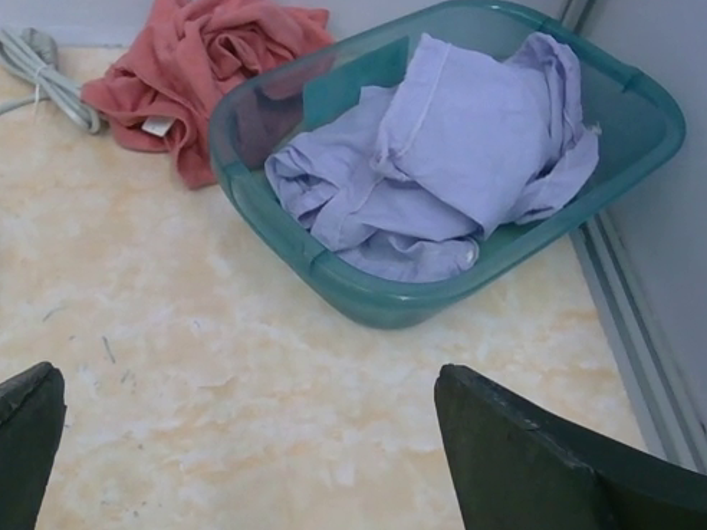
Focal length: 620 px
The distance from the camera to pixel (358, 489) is 0.394 m.
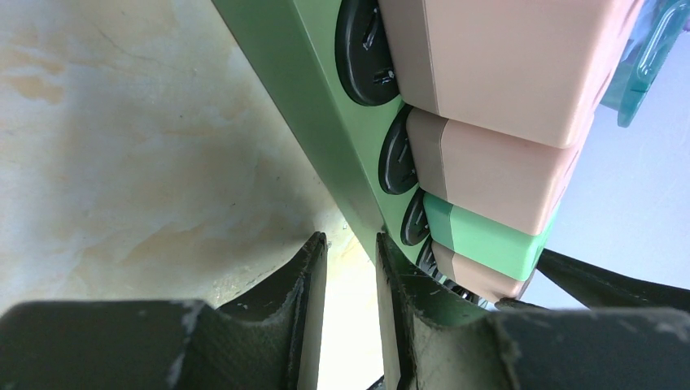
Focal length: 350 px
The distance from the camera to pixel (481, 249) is 0.147 m.
